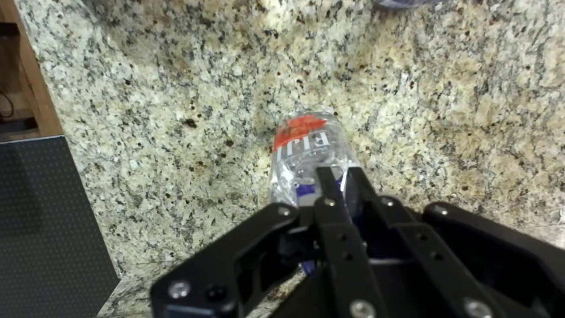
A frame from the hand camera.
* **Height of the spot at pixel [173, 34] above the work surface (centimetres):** 0.0
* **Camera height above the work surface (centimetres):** 30.8
